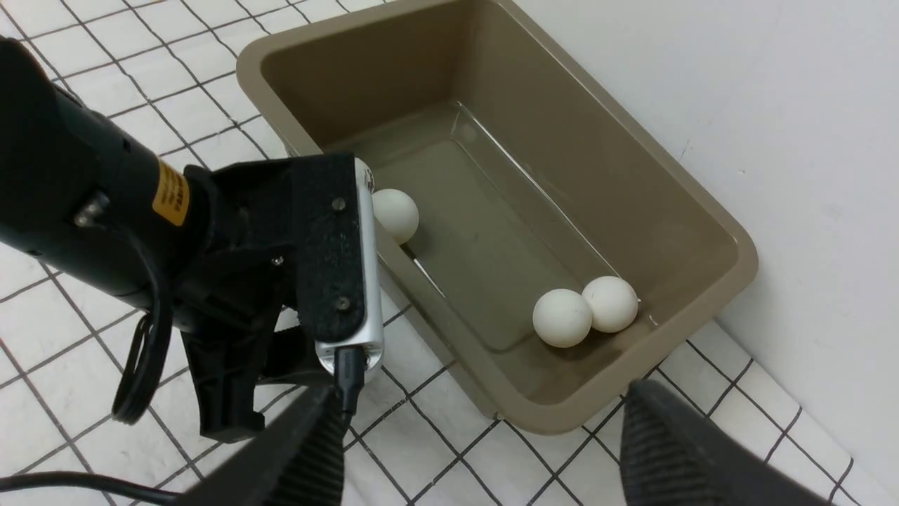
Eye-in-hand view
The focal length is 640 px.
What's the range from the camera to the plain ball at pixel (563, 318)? It's 41.8 cm away.
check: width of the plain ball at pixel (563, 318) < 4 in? yes
